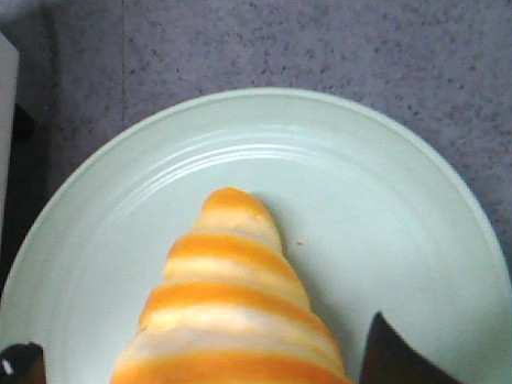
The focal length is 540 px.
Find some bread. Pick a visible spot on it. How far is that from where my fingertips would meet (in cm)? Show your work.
Where the fingertips would meet: pixel (203, 380), depth ≈ 11.7 cm
Bread: pixel (231, 365), depth ≈ 15.5 cm
Ahead = object depth − fingertip depth = 15.5 − 11.7 = 3.8 cm
Right of the fingertips ≈ 0.9 cm
Down from the fingertips ≈ 0.6 cm
Straight-line distance = √(ahead² + right² + down²) = √(3.8² + 0.9² + 0.6²) = 4.0 cm
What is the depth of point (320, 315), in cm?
21.1
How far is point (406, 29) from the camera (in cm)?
25.7
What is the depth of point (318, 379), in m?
0.16
